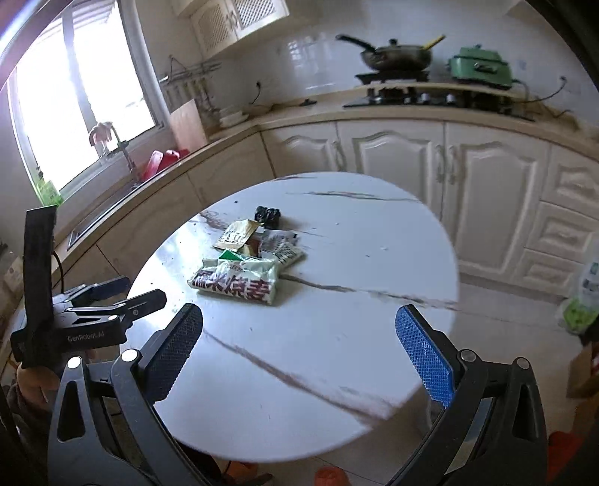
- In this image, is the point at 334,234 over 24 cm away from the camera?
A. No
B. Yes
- B. Yes
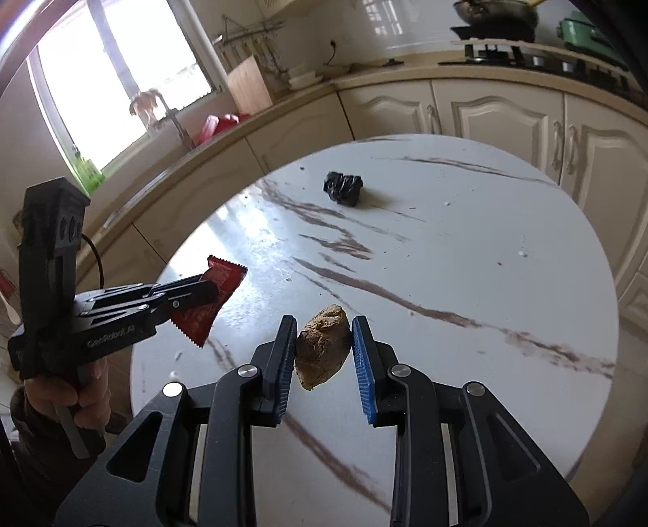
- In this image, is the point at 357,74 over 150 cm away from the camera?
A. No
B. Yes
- A. No
